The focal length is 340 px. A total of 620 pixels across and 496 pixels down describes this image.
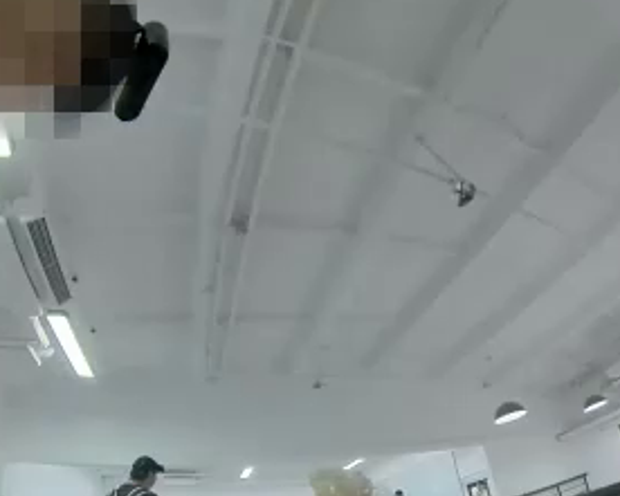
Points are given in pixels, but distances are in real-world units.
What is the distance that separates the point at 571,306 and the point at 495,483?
10.718 feet

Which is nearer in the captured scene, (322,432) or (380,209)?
(380,209)

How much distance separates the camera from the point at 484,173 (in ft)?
10.288

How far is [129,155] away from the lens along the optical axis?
2.496 meters

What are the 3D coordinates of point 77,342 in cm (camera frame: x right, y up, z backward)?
(-222.8, -77.4, -281.3)

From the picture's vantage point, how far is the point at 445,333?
187.18 inches

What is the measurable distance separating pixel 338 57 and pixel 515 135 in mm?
1755

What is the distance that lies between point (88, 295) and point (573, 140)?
5.008 meters

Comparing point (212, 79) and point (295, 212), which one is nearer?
point (212, 79)

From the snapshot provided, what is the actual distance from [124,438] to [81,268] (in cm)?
238.4

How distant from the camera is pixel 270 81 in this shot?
224.1 cm

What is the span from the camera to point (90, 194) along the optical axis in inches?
102.81

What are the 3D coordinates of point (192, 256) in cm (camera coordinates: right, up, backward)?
(-113.8, -5.9, -324.5)

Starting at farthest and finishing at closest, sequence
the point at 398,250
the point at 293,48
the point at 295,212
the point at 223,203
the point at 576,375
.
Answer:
1. the point at 576,375
2. the point at 398,250
3. the point at 295,212
4. the point at 223,203
5. the point at 293,48

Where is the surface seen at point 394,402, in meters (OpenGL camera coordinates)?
(1.315, -2.381, -4.741)

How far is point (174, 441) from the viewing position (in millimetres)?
3835

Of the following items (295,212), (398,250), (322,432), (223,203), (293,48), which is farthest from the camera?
(322,432)

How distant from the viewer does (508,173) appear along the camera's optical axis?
3.137m

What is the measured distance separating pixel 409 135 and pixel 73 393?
16.524 ft

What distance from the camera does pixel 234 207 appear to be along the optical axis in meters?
2.855

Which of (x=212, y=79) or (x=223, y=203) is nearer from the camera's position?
(x=212, y=79)

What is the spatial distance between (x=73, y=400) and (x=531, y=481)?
7594 millimetres

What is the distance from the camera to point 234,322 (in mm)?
3978
